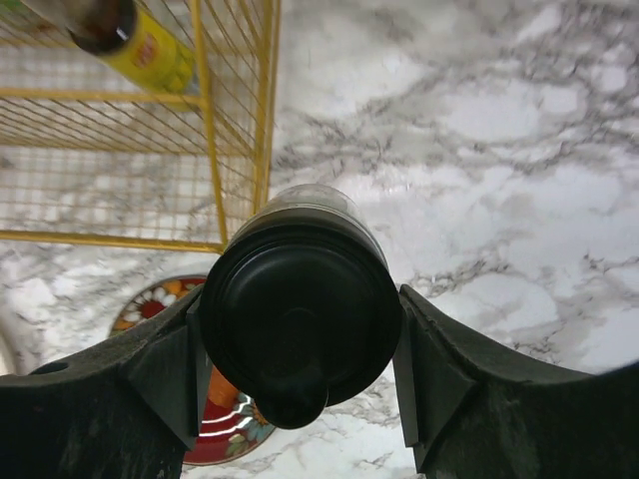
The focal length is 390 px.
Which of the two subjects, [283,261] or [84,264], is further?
[84,264]

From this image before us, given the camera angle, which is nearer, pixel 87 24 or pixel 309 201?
pixel 309 201

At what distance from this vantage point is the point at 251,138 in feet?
1.05

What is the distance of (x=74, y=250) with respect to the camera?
34.3 cm

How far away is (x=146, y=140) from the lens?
33.5 cm

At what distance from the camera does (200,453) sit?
0.32 metres

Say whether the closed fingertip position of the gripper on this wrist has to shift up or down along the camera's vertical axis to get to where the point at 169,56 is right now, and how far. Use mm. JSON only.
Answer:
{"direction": "up", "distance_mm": 127}

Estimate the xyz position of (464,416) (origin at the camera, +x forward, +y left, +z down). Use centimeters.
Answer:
(7.5, -2.7, 3.3)

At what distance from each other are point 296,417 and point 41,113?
376mm

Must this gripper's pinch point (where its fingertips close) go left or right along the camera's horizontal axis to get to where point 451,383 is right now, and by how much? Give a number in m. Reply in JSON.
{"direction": "right", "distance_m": 0.033}

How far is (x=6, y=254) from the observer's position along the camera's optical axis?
34.6 cm

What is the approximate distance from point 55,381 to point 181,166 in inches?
11.76

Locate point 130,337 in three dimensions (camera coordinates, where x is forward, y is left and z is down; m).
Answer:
(0.093, 0.046, 0.023)

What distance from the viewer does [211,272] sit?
0.12 meters

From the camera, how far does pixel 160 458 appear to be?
88mm

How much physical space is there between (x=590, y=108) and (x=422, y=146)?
0.14 meters

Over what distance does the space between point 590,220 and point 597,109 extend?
9.0 cm

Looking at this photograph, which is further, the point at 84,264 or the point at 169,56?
the point at 84,264

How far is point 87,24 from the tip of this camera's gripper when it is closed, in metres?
0.15

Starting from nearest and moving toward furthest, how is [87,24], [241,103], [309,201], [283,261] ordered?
[283,261] < [309,201] < [87,24] < [241,103]

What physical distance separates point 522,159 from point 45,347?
0.45 m

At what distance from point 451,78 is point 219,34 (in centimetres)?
19.0

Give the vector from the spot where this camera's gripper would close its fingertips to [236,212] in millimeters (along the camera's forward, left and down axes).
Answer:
(184, 68, -45)

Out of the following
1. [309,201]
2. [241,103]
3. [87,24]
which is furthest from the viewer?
[241,103]

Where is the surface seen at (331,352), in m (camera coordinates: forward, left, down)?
(0.120, -0.003, 0.034)

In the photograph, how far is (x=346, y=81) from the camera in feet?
1.07

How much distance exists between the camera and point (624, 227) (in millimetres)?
317
